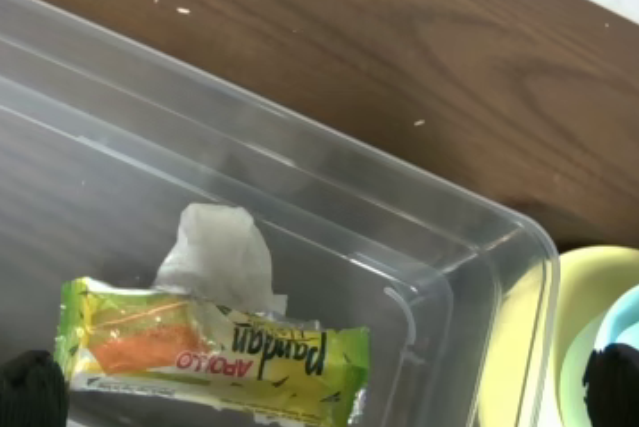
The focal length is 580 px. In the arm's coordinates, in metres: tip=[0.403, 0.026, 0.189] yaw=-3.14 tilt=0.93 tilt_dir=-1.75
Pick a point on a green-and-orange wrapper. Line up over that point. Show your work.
Green-and-orange wrapper: at (149, 342)
Going straight down, the gripper lands at: (217, 424)
Gap right in the picture: about -0.034 m
Gap up in the picture: about 0.030 m
Picture right, in the arm's axes = (cos(yaw), sin(yaw)) = (cos(-3.14), sin(-3.14)) = (-1.000, -0.002)
Picture up, in the arm's axes = (-sin(yaw), cos(yaw)) = (0.002, -1.000)
Move = gap right * picture right + gap up * picture up = -0.034 * (-1.000, -0.002) + 0.030 * (0.002, -1.000) = (0.034, -0.030) m
New position = tip + move = (0.403, 0.026) + (0.034, -0.030) = (0.437, -0.004) m
Length of the move = sqrt(0.034^2 + (-0.030)^2) = 0.045 m
Lined up before the move (within 0.02 m)? 0.045 >= 0.02, so no
